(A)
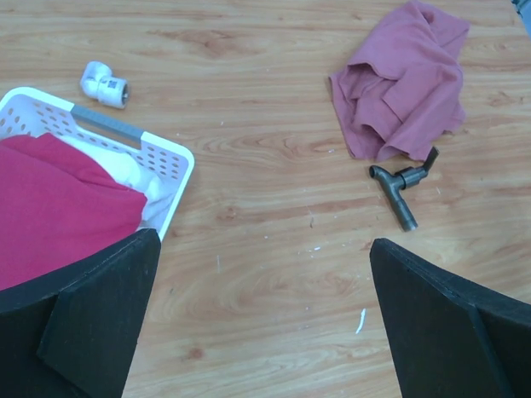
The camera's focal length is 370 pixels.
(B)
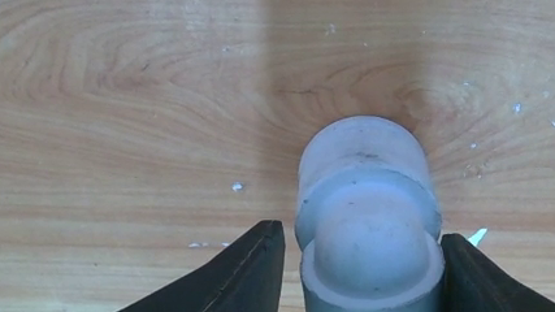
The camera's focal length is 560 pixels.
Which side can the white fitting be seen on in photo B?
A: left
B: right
B
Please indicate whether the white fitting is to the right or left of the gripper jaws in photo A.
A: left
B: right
A
